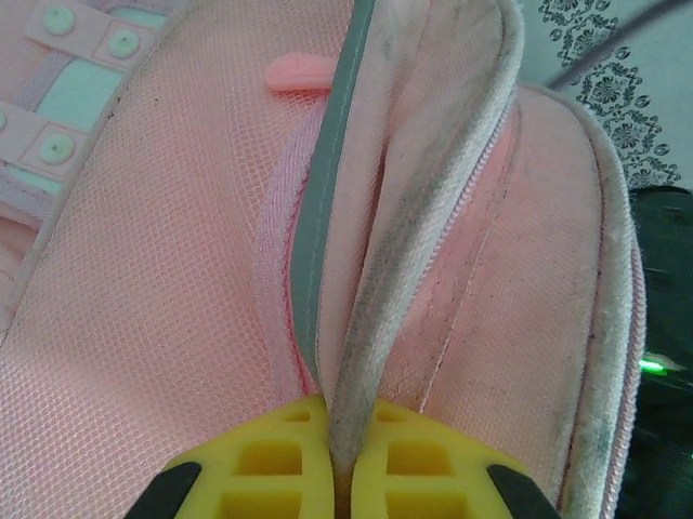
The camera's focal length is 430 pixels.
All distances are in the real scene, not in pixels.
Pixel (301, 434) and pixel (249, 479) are 0.014 m apart.
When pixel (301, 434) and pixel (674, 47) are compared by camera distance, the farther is pixel (674, 47).
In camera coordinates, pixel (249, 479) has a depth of 0.060 m.
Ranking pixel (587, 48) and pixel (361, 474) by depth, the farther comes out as pixel (587, 48).
